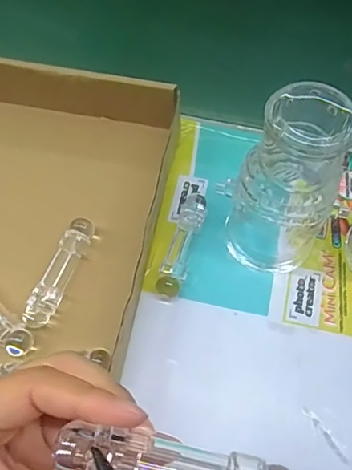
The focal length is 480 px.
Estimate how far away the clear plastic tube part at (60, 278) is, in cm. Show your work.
Opposite edges: (88, 219), (29, 328)
Real size ≈ 10.2 cm
Apparent size = √((88 − 29)² + (328 − 219)²) = 124 px
Depth = focal length × real size ÷ apparent size = 480 × 10.2 ÷ 124 = 39.5 cm
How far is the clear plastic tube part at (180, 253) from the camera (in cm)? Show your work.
Opposite edges: (199, 193), (164, 298)
Real size ≈ 9.5 cm
Apparent size = √((199 − 164)² + (298 − 193)²) = 111 px
Depth = focal length × real size ÷ apparent size = 480 × 9.5 ÷ 111 = 41.1 cm
